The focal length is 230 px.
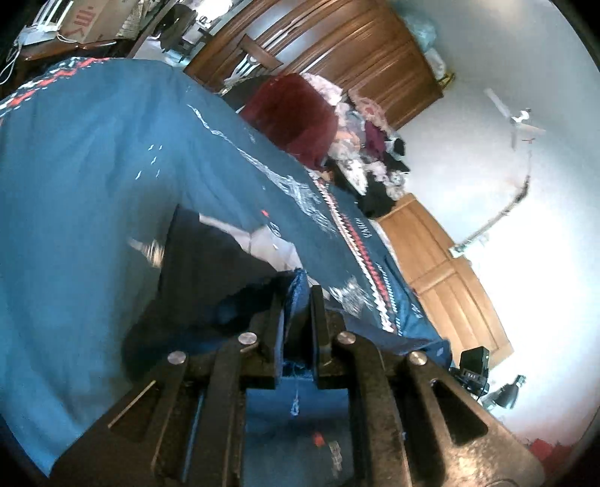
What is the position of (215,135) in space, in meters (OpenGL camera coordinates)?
(-0.266, 0.351, -0.670)

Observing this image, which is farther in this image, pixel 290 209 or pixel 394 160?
pixel 394 160

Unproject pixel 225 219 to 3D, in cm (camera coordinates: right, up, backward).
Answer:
(-15.0, 4.8, -47.4)

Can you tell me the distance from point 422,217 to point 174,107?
67.00 inches

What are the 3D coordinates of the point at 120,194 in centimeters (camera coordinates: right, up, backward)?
(-27.0, 7.3, -27.4)

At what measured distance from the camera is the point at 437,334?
0.89 metres

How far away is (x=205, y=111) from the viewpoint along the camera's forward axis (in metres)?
0.72

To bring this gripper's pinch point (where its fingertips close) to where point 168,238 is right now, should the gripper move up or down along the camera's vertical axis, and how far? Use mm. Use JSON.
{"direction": "up", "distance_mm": 40}

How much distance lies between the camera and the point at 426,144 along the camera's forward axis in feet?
6.10

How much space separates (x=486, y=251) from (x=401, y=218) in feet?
2.39

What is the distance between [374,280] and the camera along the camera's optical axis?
1.00m

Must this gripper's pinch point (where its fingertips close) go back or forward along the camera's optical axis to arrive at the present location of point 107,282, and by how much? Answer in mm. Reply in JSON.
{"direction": "forward", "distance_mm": 73}

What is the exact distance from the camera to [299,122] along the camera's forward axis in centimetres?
137.0

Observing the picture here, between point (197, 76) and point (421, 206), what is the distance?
2.05 metres

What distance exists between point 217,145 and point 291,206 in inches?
13.32

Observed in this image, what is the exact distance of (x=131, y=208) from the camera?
0.28 metres

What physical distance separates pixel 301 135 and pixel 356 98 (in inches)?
30.99

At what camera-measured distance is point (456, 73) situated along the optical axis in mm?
1722

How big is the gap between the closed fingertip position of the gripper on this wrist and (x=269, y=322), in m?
0.04

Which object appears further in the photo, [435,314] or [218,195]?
[435,314]

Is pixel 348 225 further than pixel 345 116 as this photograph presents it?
No

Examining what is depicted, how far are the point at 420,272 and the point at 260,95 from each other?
1552mm

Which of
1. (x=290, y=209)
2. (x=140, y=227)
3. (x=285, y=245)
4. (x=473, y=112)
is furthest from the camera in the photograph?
(x=473, y=112)

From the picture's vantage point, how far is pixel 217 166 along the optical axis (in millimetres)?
575

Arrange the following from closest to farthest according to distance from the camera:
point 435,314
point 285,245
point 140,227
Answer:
point 140,227
point 285,245
point 435,314

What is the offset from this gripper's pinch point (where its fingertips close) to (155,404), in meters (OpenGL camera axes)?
(-0.038, -0.010, 0.088)

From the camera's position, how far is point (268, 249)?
53.0 centimetres
